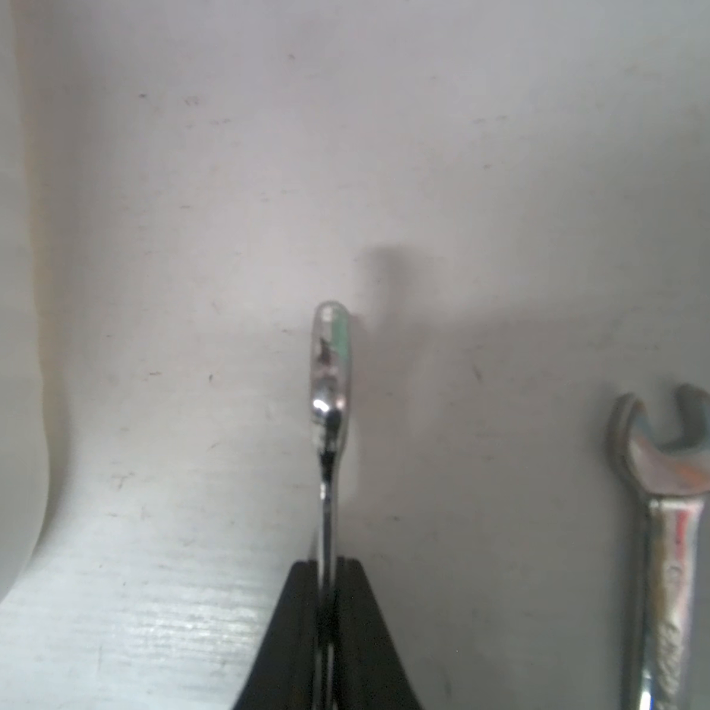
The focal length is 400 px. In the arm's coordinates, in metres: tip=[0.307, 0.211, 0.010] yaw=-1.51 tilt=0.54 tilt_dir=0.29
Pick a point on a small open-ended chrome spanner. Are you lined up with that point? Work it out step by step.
Small open-ended chrome spanner: at (669, 494)
Going straight down, the gripper lands at: (319, 582)
Error right in the image ~ 0.075 m
Error up in the image ~ 0.024 m
Image right, in the arm's axes = (cos(yaw), sin(yaw)) = (cos(-1.51), sin(-1.51)) = (0.061, -0.998)
Image up, in the arm's axes = (-sin(yaw), cos(yaw)) = (0.998, 0.061)
Move = error right * image right + error up * image up = 0.075 * (0.061, -0.998) + 0.024 * (0.998, 0.061) = (0.029, -0.073) m
New position = tip + move = (0.307, 0.211) + (0.029, -0.073) = (0.336, 0.138) m
Length of the move = sqrt(0.029**2 + (-0.073)**2) = 0.079 m
Lined up (within 0.02 m)? 0.079 >= 0.02, so no
